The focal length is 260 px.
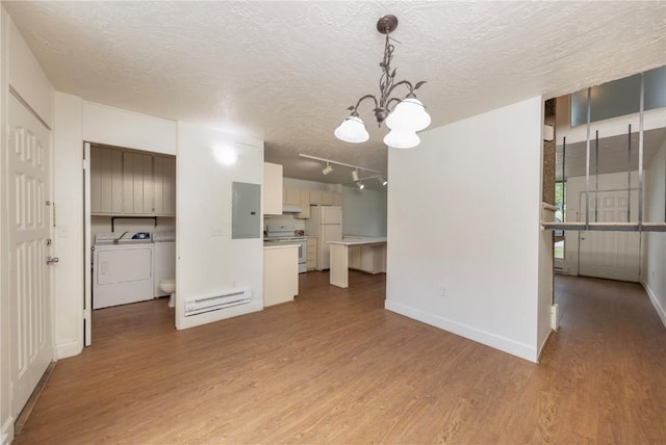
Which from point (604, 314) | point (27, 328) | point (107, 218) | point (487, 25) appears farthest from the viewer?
point (107, 218)

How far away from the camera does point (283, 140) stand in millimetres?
3703

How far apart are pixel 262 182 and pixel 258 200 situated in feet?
0.88

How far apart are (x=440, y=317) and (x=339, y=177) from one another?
4.23 metres

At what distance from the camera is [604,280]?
18.1ft

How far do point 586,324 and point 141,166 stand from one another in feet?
21.9

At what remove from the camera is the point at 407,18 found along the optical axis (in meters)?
1.42

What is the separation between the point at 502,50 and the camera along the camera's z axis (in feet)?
5.57

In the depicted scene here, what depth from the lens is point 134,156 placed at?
4125mm

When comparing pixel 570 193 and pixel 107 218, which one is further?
pixel 570 193

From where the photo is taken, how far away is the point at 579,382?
6.69 feet

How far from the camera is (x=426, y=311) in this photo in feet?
10.6

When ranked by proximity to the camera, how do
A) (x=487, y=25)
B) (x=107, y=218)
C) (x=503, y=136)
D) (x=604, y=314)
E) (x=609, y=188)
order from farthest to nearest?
(x=609, y=188)
(x=107, y=218)
(x=604, y=314)
(x=503, y=136)
(x=487, y=25)

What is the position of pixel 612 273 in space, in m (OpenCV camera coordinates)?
(6.01, 1.11, 5.51)

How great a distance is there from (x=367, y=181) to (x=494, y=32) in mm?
5416

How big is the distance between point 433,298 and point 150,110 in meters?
3.86

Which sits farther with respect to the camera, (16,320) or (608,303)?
(608,303)

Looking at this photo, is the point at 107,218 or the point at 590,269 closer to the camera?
the point at 107,218

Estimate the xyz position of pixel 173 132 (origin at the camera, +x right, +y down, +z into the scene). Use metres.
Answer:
(-1.89, -1.06, 3.03)

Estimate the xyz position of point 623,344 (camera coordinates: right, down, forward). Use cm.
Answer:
(302, 127, 266)

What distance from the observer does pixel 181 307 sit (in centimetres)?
303

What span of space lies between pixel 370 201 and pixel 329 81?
653cm

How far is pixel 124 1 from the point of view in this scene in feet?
4.37
